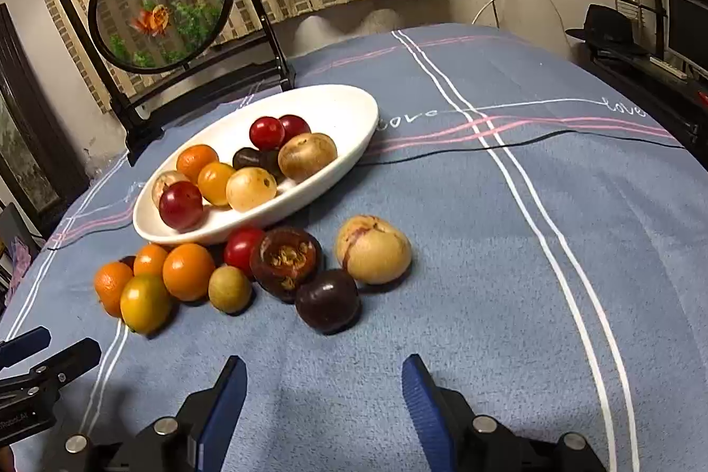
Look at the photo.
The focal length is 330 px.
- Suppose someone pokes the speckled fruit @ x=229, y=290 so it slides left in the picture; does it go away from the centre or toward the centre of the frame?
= away from the centre
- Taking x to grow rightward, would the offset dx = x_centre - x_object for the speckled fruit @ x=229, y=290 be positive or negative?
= positive
